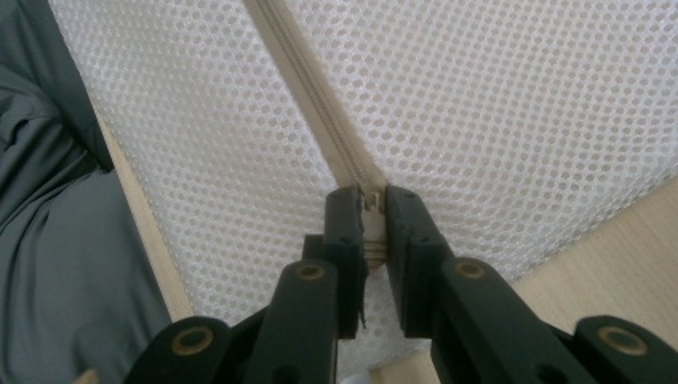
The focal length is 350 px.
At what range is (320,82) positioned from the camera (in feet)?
0.431

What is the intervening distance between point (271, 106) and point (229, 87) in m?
0.019

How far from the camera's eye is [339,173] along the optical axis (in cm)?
11.5

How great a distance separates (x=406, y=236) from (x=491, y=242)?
5.0cm

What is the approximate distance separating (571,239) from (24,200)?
31.3 centimetres

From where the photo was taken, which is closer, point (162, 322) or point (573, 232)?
point (573, 232)

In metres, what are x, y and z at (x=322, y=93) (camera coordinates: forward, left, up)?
(0.129, 0.006, 0.037)

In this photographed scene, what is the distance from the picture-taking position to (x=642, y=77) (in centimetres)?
12.3

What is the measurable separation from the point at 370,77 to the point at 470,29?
0.143 ft

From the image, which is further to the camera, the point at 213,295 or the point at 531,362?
the point at 213,295

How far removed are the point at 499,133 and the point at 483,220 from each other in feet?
0.103

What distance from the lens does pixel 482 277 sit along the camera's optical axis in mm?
67

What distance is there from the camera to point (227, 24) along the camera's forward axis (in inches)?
5.31

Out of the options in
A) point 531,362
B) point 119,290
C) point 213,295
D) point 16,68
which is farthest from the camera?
point 16,68

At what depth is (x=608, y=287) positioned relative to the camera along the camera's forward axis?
129 mm

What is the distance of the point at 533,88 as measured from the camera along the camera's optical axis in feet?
0.409

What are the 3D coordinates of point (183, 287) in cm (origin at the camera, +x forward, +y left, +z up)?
(12.7, 5.7, -3.5)

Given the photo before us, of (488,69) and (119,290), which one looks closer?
(488,69)

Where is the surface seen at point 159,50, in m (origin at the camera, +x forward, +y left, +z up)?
(0.145, 0.075, 0.060)

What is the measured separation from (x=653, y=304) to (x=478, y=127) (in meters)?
0.092

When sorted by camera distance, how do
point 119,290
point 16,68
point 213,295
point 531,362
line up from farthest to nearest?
point 16,68 → point 119,290 → point 213,295 → point 531,362

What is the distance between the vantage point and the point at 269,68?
0.430 feet

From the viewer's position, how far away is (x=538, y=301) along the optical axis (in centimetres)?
13.0
